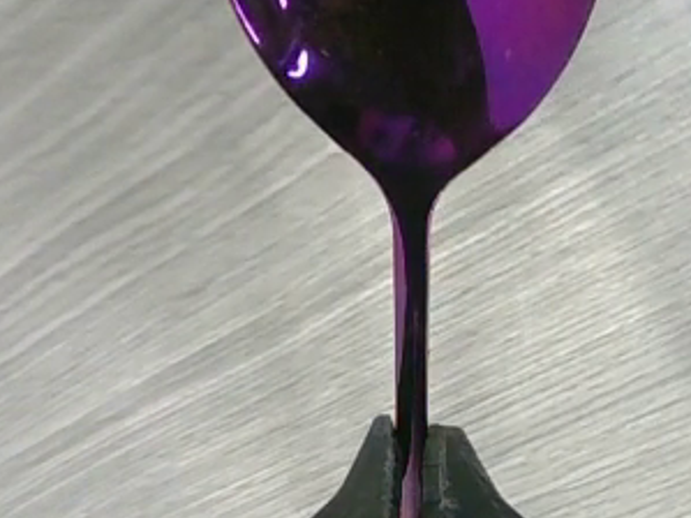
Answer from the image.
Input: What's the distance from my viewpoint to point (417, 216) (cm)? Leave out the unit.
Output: 10.7
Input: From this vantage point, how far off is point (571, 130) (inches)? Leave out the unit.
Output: 8.0
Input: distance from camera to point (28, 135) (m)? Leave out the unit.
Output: 0.232
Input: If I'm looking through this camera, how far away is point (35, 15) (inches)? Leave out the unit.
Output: 8.5
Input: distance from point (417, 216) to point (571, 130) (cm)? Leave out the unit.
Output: 10.9
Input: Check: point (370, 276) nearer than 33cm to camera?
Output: Yep
